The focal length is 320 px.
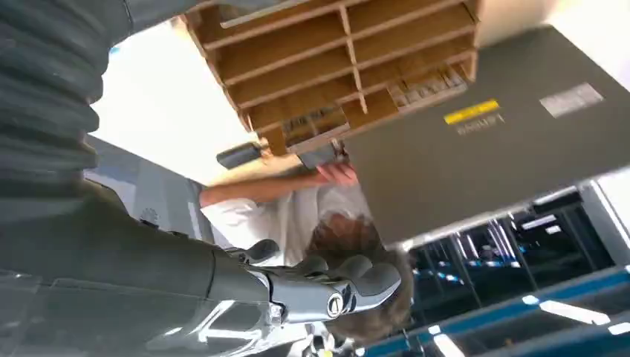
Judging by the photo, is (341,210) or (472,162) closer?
(472,162)

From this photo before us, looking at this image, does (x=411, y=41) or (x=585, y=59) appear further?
(x=585, y=59)

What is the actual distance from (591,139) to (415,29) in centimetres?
29.4

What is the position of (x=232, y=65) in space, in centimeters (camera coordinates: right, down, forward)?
(-6.2, -8.6, 24.0)

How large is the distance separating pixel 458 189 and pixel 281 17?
28.6 centimetres

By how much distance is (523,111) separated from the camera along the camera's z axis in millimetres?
419

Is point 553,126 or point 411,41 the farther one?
point 553,126

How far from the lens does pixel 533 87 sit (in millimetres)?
432

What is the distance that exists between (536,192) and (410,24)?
0.252m

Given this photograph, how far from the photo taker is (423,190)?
1.306ft

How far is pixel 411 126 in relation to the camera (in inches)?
17.54

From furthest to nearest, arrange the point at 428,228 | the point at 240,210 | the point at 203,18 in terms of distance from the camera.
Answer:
the point at 240,210, the point at 428,228, the point at 203,18

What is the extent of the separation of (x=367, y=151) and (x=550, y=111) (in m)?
0.239

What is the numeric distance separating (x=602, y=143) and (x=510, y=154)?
101 millimetres

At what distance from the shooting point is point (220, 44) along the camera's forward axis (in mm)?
219

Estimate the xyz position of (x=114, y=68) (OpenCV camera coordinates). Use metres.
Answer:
(-0.189, -0.105, 0.298)

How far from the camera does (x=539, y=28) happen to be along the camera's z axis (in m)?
0.480

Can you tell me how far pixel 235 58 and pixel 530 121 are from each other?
37.7 cm

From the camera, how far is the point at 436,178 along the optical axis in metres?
0.401

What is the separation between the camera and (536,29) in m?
0.480

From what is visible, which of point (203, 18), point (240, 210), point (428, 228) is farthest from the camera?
point (240, 210)

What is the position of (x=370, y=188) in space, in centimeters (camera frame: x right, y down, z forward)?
(7.1, 1.0, 41.7)

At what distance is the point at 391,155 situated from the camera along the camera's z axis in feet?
1.414
